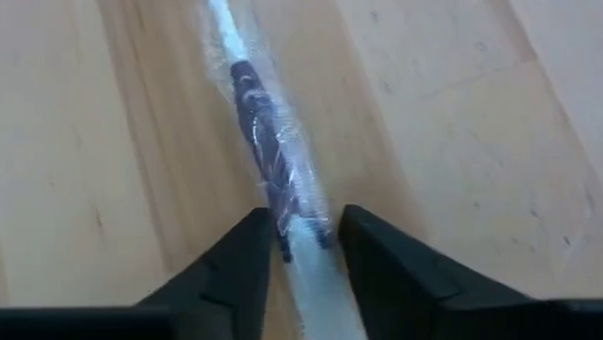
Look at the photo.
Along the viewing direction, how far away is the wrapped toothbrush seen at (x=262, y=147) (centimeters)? Maybe 9.7 centimeters.
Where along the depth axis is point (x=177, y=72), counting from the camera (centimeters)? 10.6 centimeters.
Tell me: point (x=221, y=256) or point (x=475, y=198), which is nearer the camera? Point (x=221, y=256), I think.
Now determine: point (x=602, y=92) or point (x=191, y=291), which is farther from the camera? Point (x=602, y=92) is more distant.
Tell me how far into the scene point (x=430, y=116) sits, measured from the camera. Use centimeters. Point (x=430, y=116) sits about 9.7 centimeters away.
